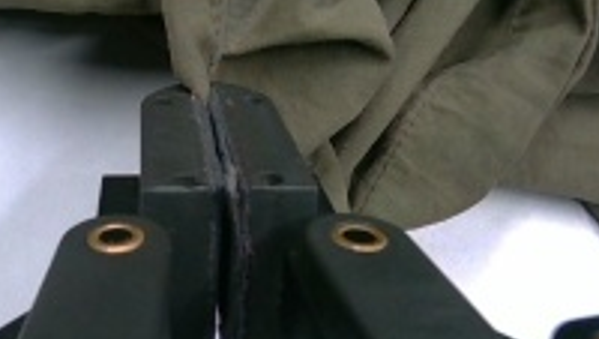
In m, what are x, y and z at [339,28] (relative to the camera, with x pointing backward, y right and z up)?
(-0.132, 0.007, 0.027)

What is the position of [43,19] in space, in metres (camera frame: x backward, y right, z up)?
(-0.166, -0.068, 0.040)

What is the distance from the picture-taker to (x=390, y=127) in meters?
0.161

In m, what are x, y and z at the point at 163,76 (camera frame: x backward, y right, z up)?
(-0.169, -0.036, 0.025)

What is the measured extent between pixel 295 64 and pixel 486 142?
50 mm

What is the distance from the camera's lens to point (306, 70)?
14.0 centimetres

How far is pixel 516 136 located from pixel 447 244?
41mm

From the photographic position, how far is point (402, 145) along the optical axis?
162 millimetres

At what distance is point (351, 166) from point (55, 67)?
0.257ft

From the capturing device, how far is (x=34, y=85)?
0.155m

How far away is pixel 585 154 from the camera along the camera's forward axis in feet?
0.636

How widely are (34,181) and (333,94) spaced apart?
0.071m

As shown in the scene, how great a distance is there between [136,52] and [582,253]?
135 mm

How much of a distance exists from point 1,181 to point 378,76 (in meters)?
0.087

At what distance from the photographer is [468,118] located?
0.517ft

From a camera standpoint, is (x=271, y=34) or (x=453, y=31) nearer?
(x=271, y=34)

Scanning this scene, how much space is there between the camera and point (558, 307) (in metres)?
0.186

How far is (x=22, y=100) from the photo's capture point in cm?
15.2

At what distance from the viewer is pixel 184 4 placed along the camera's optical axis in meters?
0.123

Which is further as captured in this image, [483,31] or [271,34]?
[483,31]
